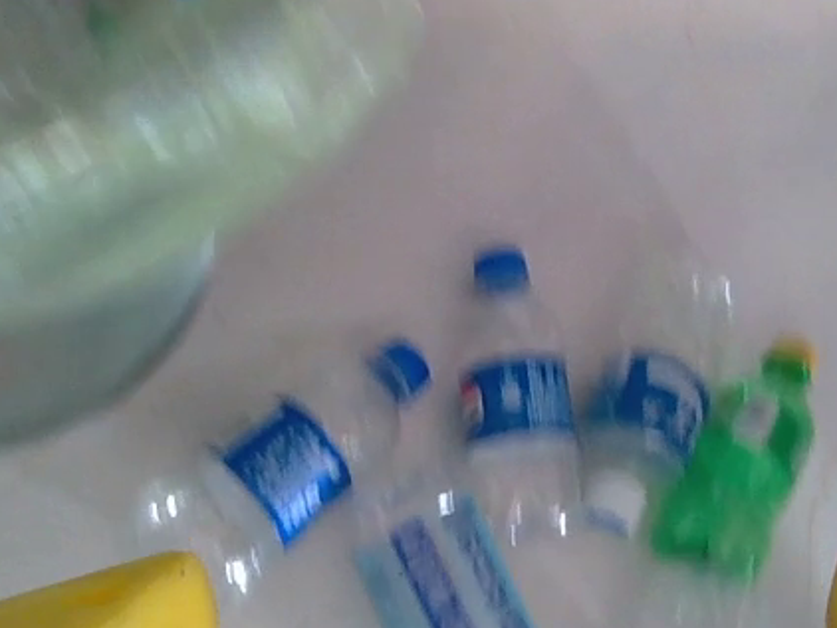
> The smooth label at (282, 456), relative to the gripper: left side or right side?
Left
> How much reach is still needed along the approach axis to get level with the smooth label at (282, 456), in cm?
About 20.0 cm
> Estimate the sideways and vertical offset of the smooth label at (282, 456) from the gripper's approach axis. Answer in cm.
9.8 cm left, 13.1 cm down
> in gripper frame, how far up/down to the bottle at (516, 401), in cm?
13.9 cm down
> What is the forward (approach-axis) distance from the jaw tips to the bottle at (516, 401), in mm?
About 256 mm
